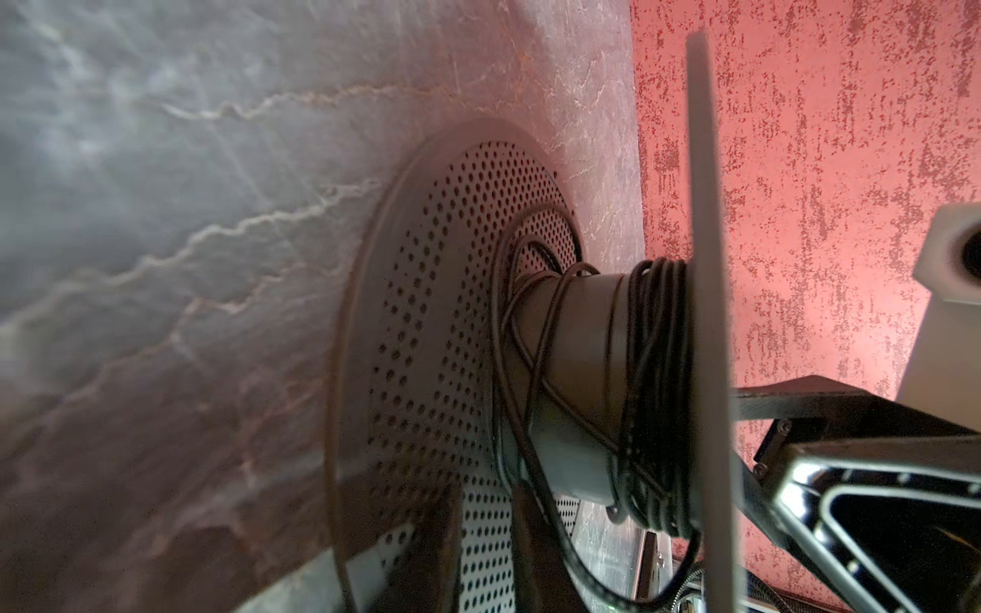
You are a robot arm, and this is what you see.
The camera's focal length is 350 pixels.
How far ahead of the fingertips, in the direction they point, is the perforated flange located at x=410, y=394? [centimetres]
0.8 centimetres
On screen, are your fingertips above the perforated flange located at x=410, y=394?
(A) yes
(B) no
B
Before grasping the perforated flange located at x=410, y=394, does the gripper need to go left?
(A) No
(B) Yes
B
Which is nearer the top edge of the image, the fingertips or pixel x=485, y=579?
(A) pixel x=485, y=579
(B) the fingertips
B
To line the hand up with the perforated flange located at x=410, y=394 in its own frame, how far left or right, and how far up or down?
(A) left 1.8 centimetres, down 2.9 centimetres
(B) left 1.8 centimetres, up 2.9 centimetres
B
